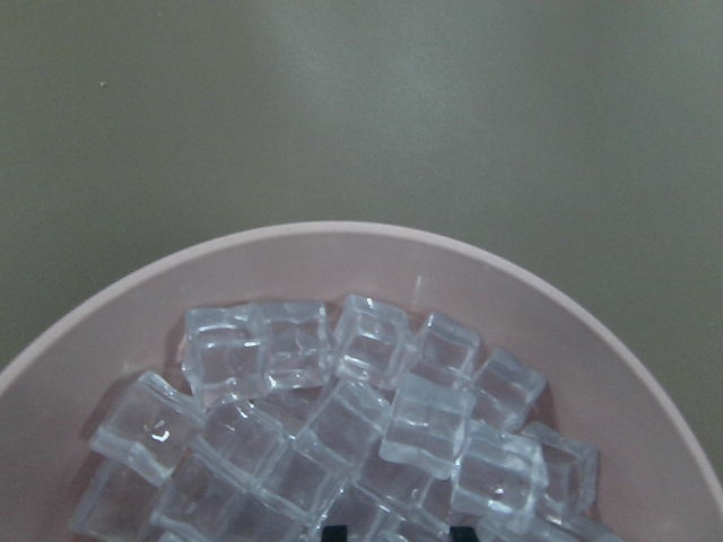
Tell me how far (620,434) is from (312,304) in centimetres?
14.4

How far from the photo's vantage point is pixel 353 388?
0.189 metres

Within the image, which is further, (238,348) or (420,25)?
(420,25)

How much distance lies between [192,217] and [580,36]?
255mm

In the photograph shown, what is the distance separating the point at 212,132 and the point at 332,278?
0.107 meters

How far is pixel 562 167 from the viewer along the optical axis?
0.286m

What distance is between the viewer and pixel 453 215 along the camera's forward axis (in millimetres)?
266

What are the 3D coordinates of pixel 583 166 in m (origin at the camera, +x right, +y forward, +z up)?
(0.121, 0.288, 0.059)

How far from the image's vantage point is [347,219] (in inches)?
10.11

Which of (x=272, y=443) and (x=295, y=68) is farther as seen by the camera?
(x=295, y=68)

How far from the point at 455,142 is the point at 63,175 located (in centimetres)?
19.4

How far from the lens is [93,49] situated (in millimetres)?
269

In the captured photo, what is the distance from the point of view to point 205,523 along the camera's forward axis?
169 mm

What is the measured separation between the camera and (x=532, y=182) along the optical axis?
11.01 inches

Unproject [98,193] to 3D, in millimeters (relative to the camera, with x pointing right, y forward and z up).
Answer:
(-122, 243, 37)

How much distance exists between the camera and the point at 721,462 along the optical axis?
24.1cm

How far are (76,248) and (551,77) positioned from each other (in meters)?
0.270

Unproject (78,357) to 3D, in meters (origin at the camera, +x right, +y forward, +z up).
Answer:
(-0.101, 0.187, -0.030)

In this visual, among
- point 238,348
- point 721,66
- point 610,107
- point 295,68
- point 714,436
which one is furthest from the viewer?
point 721,66

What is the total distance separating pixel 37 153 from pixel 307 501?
202 millimetres

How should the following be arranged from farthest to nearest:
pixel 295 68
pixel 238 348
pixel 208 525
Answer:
pixel 295 68
pixel 238 348
pixel 208 525

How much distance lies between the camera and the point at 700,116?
31.3cm
